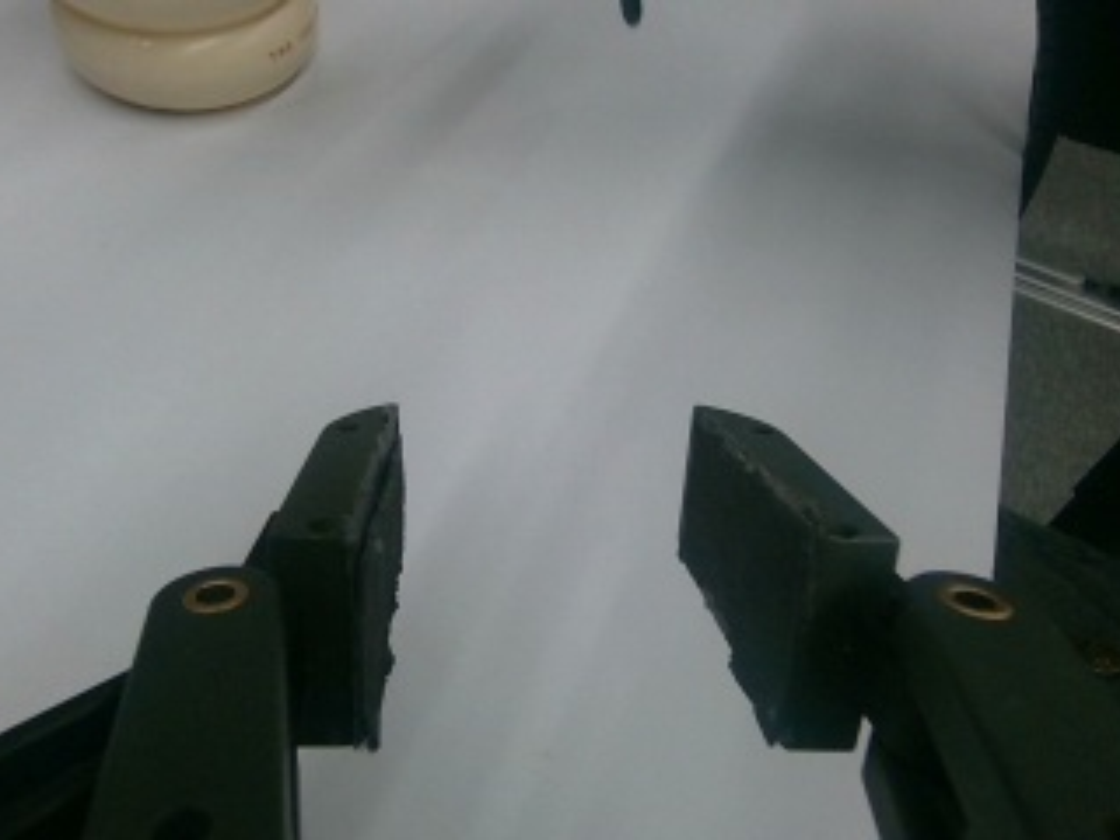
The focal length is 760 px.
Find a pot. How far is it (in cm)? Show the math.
Location: (183, 43)
Edges: (64, 56), (309, 56)
Size in the image = 309 - 64 = 245 px
Real size ≈ 9.2 cm
Depth = focal length × real size / size in the image = 760 × 9.2 / 245 = 28.5 cm
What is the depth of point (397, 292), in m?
0.262
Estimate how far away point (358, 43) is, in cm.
33.8
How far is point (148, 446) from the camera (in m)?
0.222
